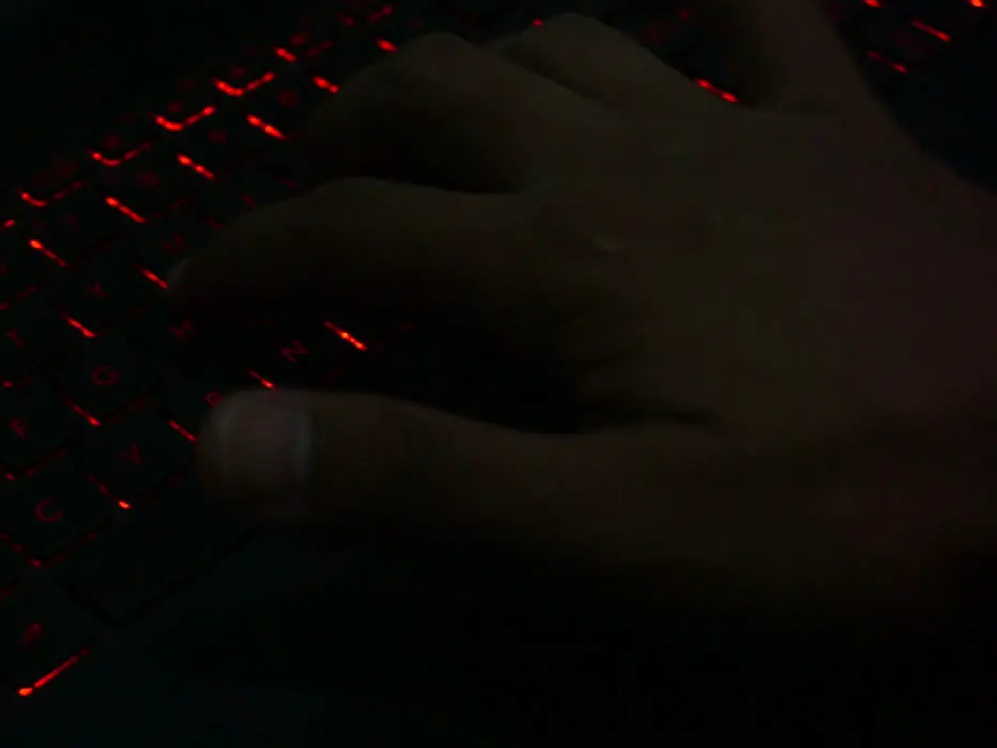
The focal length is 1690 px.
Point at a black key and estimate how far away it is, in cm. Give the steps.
Position in the image: (150, 552)
Edges: (76, 591), (224, 513)
Size in the image = sqrt((224 - 76)^2 + (591 - 513)^2) = 167 px
Actual size ≈ 2.8 cm
Distance from the camera = focal length * actual size / size in the image = 1690 * 2.8 / 167 = 28.3 cm
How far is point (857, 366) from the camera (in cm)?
26.1
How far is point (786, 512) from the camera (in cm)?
25.1
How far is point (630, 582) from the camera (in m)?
0.25
